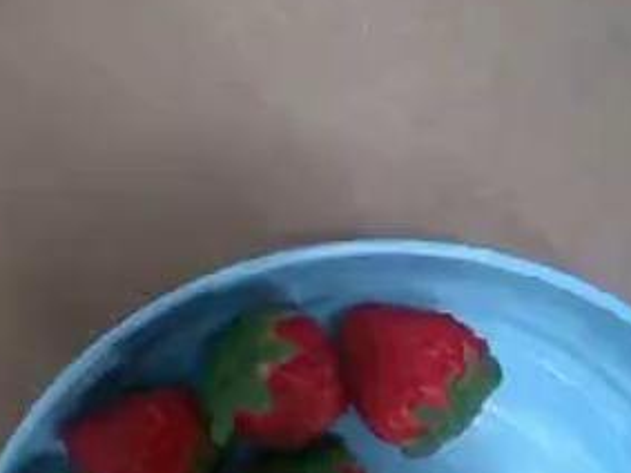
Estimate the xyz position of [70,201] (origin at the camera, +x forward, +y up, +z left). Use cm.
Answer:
(20.4, 0.8, 5.9)

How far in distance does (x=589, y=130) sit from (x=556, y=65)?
1.7 centimetres

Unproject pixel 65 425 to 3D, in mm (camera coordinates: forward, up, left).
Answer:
(190, -43, 57)

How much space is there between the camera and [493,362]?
18.9cm

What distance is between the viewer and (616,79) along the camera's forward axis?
207mm

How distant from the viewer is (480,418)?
0.682ft

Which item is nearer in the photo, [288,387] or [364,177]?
[288,387]

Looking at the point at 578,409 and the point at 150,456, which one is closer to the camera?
the point at 150,456

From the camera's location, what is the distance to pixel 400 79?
0.672ft

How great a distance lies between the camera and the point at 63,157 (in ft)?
0.667

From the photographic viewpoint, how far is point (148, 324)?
0.182 m

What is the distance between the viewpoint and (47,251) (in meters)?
0.205

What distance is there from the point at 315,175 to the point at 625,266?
77mm

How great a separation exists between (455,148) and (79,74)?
0.295 ft

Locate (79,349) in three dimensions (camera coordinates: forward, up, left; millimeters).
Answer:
(207, -28, 58)

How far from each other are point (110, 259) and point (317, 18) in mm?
75

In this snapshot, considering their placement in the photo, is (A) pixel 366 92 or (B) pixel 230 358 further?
(A) pixel 366 92

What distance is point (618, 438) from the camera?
207mm

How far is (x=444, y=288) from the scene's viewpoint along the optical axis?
19.4 centimetres

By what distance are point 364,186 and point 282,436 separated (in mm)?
63

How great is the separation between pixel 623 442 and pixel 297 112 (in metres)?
0.110
